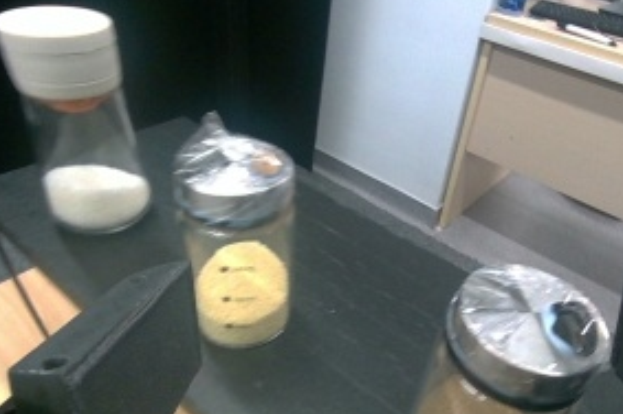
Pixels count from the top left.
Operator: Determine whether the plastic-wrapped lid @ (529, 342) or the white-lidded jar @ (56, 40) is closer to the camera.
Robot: plastic-wrapped lid
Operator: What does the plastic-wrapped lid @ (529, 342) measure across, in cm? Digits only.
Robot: 5.5
